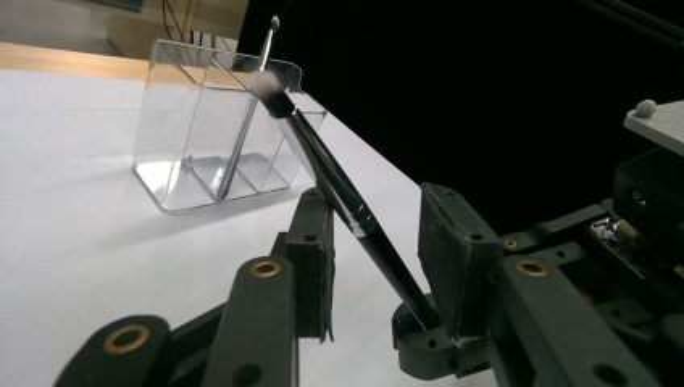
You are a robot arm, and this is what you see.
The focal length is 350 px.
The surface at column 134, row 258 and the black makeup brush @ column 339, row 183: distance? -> 0.179 m
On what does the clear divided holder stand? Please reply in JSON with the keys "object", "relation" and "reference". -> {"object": "clear divided holder", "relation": "on", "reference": "white surface"}
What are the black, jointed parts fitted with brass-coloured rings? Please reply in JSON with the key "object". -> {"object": "robotic gripper fingers"}
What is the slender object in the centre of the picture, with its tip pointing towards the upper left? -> It is a makeup brush with a black handle.
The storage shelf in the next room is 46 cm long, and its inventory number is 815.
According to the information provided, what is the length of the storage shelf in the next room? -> 46 cm
